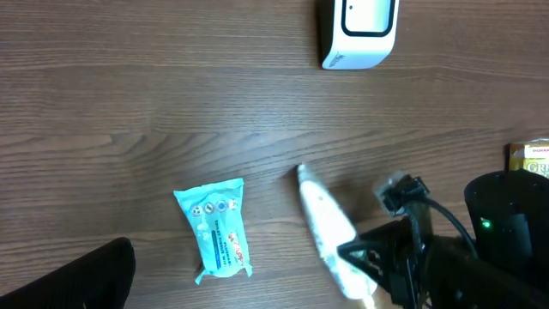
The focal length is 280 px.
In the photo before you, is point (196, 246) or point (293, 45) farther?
point (293, 45)

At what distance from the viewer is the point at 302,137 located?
1.313ft

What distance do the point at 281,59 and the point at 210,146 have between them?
0.523 feet

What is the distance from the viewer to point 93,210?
1.115ft

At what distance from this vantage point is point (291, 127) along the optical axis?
397 mm

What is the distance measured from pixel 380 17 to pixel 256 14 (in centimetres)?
16.8

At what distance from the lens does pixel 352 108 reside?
1.374 feet

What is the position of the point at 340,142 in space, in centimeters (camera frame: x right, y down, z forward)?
(9.5, -2.0, 41.3)

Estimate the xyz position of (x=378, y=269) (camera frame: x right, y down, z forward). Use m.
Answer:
(0.119, 0.132, 0.323)

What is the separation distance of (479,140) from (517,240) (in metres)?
0.32

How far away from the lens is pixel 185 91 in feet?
1.21

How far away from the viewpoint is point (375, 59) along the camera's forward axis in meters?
0.39

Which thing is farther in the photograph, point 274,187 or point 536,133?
point 536,133

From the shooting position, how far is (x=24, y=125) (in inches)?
12.92

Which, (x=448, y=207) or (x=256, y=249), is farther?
(x=448, y=207)

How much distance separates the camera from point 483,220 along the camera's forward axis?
219mm

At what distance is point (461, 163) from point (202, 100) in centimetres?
42.1
